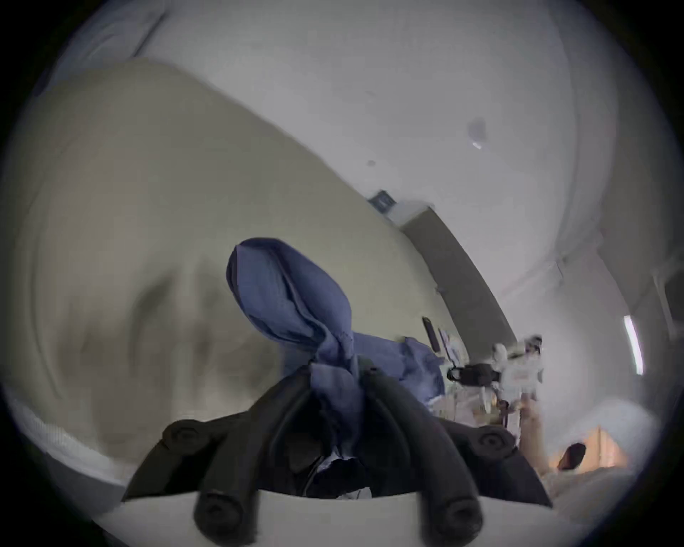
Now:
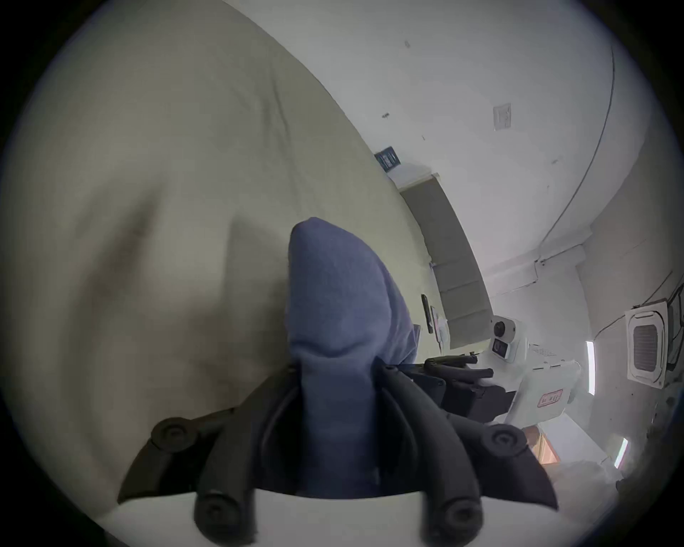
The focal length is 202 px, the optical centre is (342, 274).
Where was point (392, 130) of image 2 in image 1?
[380, 174]
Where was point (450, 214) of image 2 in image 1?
[450, 237]
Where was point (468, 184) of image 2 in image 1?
[466, 204]
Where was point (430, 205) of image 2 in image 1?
[430, 234]
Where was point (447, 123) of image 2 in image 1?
[425, 152]
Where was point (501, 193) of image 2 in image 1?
[502, 203]
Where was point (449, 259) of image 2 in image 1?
[455, 281]
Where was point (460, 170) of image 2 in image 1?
[454, 193]
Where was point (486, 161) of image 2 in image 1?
[476, 176]
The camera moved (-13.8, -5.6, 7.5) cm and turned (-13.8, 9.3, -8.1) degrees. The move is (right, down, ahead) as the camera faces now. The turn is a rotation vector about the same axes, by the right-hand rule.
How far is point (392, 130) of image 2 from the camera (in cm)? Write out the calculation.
Same point in image 1: (380, 174)
Lens distortion: too large to triangulate
Depth ≈ 97.6 cm
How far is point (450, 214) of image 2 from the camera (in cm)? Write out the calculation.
Same point in image 1: (450, 237)
Lens distortion: too large to triangulate
Depth ≈ 115.3 cm
